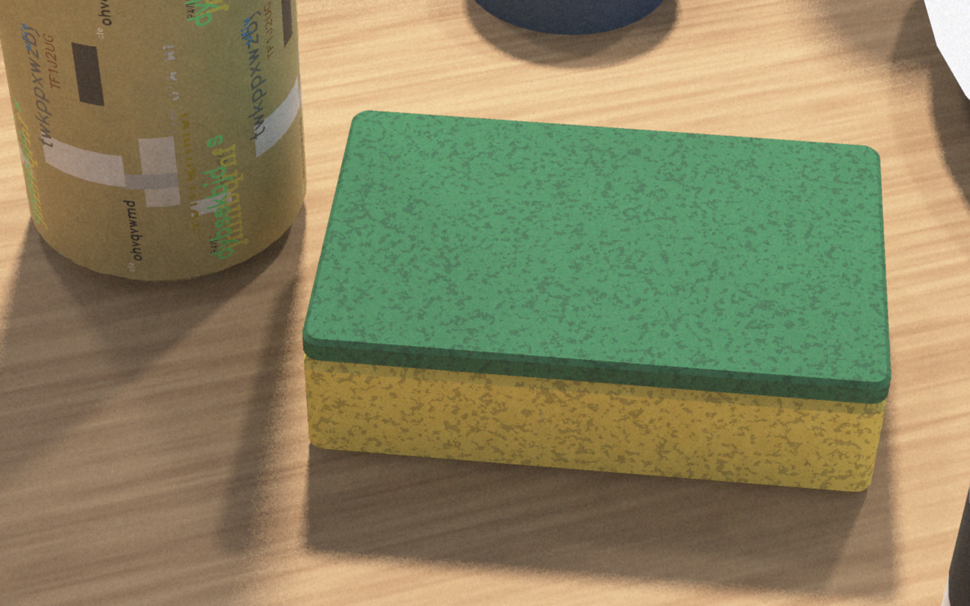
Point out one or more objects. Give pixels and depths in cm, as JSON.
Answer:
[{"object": "sponge", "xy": [602, 301], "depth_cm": 43.3}]

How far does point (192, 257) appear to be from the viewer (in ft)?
1.548

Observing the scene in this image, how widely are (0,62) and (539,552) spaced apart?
205 millimetres

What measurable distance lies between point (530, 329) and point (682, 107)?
123mm

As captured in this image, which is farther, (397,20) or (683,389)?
(397,20)

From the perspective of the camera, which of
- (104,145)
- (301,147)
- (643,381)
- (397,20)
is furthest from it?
(397,20)

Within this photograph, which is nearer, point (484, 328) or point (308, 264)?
point (484, 328)

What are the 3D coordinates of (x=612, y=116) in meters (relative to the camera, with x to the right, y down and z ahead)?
(0.031, -0.045, 0.528)

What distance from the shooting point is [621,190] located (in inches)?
18.03

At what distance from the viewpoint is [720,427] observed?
428 mm

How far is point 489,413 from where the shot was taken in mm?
432

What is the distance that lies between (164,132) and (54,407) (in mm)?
62

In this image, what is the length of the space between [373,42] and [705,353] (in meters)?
0.164

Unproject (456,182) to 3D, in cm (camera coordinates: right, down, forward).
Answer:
(-0.6, -2.5, 45.9)

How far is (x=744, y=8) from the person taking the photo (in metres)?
0.561

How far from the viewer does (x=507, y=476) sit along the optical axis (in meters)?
0.442

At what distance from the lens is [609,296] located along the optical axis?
0.434 m

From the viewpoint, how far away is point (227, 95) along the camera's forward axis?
448mm
